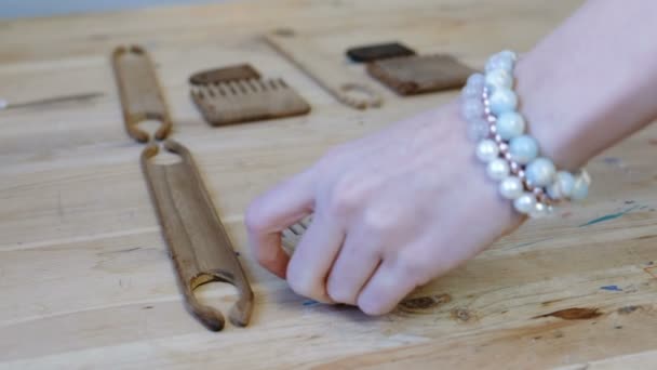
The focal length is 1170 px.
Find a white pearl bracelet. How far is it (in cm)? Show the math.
Location: (513, 144)
Edge pixels: (474, 75), (552, 211)
Apparent size = sqrt((552 - 474)**2 + (211 - 75)**2) = 157 px
True size ~ 6.3 cm
Distance from the camera = focal length * true size / apparent size = 1170 * 6.3 / 157 = 46.9 cm
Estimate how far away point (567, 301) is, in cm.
52.4
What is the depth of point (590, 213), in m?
0.597
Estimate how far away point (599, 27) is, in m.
0.466
